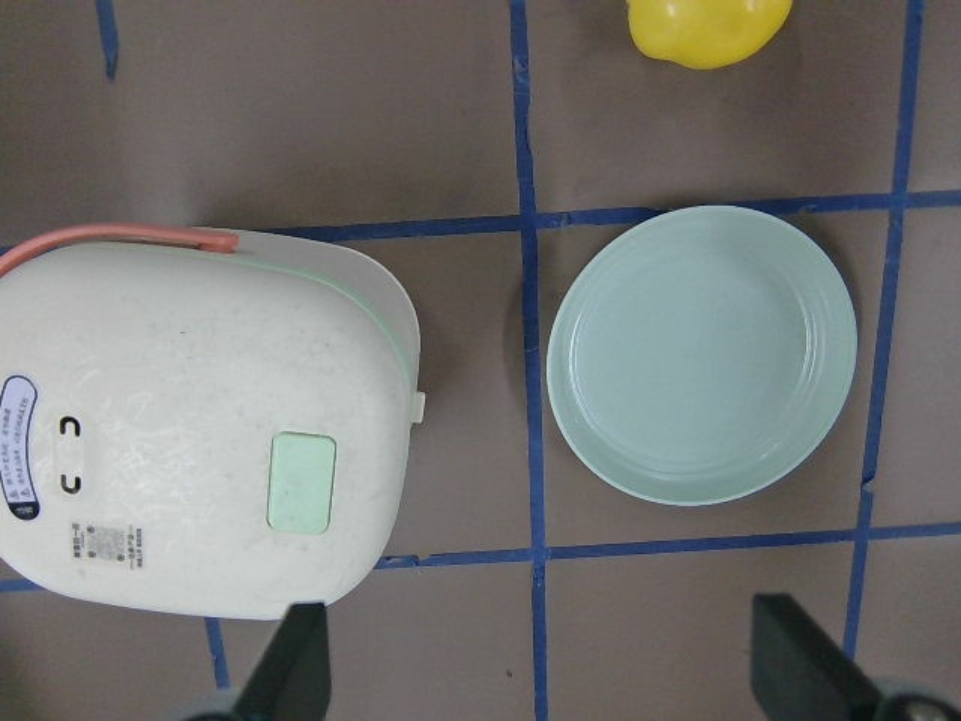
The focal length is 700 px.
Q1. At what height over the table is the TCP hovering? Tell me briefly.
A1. I'd estimate 31.6cm.

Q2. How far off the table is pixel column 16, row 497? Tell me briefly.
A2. It's 18.8cm up.

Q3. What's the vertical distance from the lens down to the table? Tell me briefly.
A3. The camera is at 45.4cm.

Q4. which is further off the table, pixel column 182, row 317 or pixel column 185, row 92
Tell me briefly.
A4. It's pixel column 182, row 317.

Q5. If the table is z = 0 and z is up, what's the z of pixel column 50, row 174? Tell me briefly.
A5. It's 0.0cm up.

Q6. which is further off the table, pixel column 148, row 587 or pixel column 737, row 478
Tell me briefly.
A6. Pixel column 148, row 587 is higher.

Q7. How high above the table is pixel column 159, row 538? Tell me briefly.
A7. It's 18.7cm up.

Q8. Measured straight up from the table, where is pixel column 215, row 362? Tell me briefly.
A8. Its height is 18.5cm.

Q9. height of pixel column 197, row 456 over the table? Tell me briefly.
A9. It's 18.7cm up.

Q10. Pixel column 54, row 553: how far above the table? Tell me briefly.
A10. It's 18.7cm up.

